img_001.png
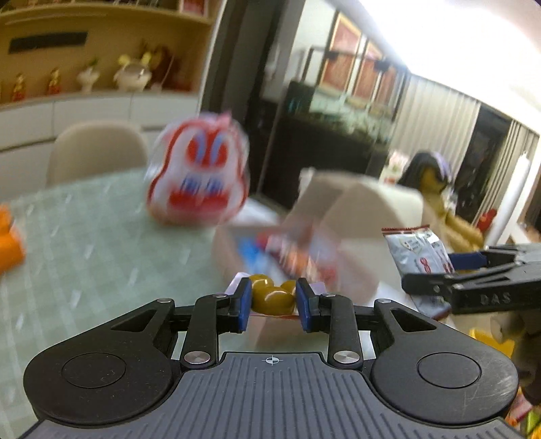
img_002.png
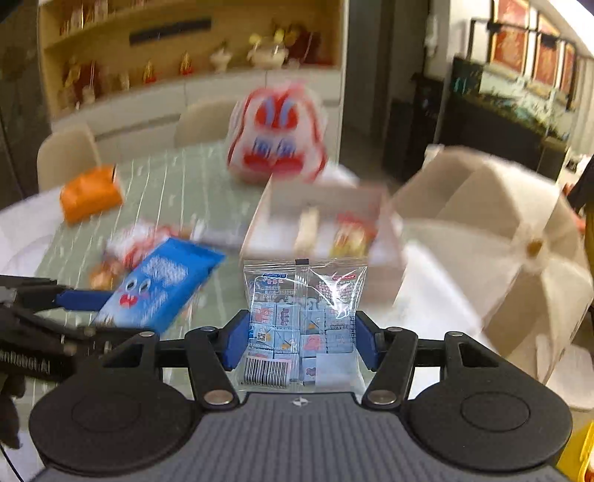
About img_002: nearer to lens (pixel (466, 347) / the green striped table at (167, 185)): Pixel (466, 347).
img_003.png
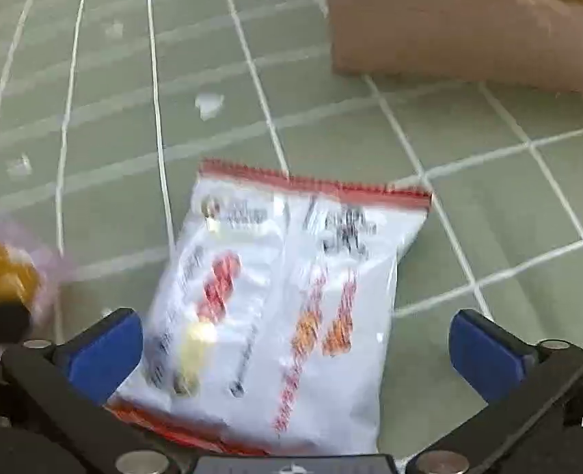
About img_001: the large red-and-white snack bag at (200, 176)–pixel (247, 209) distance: 17 cm.
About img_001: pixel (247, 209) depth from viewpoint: 59 cm.
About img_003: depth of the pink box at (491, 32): 19 cm.
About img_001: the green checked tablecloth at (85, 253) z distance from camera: 33 cm.
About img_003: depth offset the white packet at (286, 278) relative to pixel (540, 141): -4 cm.
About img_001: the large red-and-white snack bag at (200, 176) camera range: 44 cm.
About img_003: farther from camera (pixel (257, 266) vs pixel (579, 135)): Pixel (579, 135).
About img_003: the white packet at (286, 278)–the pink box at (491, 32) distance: 14 cm.
